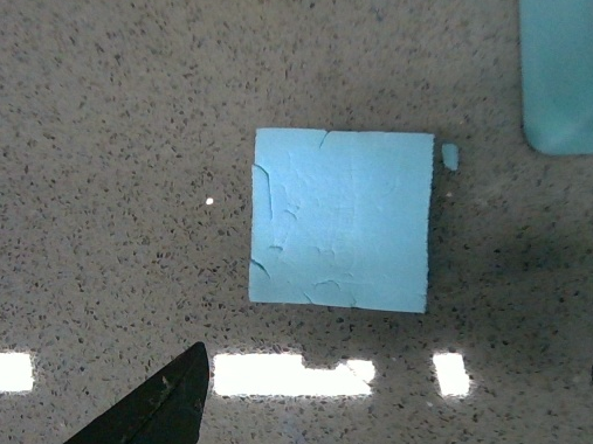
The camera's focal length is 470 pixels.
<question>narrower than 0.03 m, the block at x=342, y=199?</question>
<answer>no</answer>
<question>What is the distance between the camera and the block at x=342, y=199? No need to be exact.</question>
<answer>0.15 m</answer>
